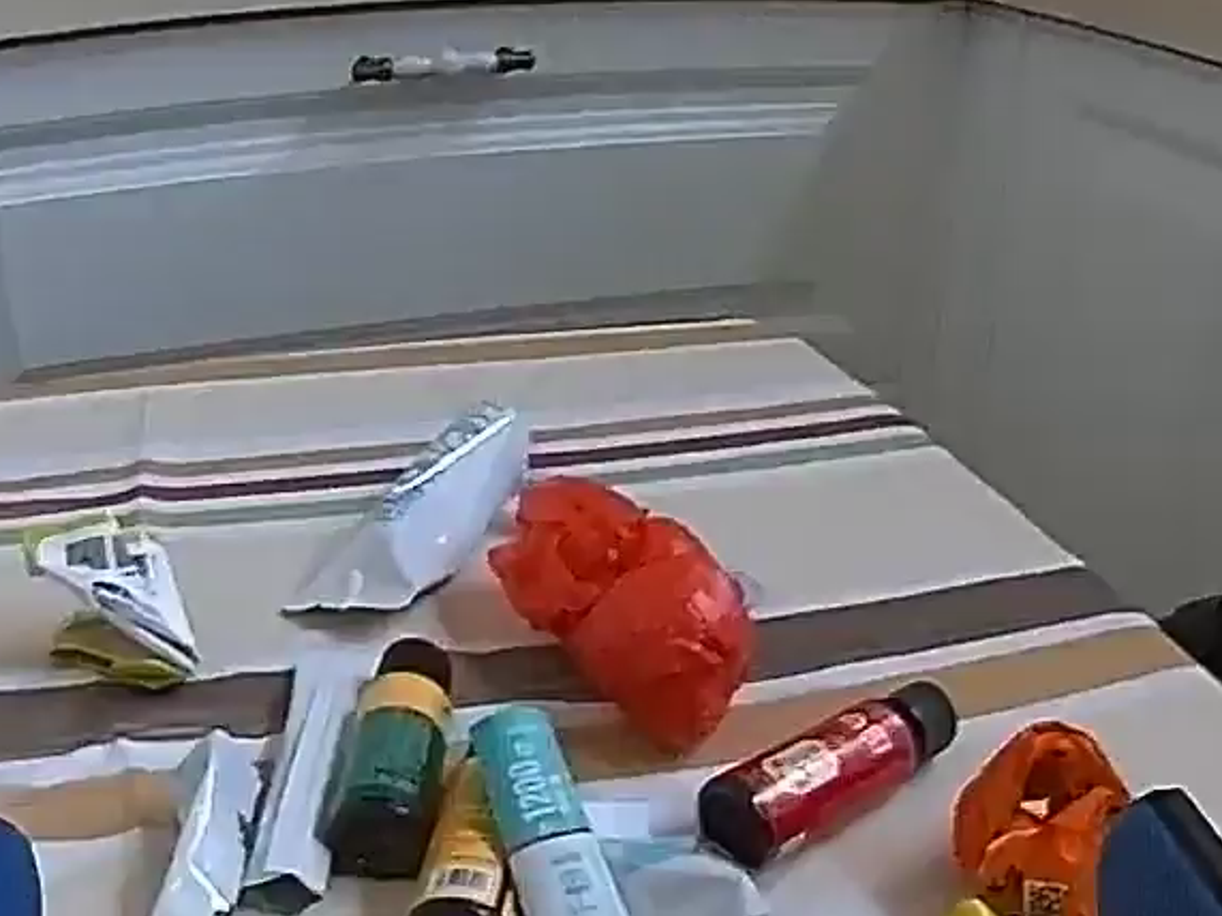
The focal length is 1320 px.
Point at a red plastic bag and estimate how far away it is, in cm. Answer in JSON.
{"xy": [647, 619], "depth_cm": 31.6}
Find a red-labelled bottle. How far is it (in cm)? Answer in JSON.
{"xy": [861, 754], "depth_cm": 29.2}
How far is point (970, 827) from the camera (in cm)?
26.8
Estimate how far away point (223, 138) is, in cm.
80.2
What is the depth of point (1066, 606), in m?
0.38
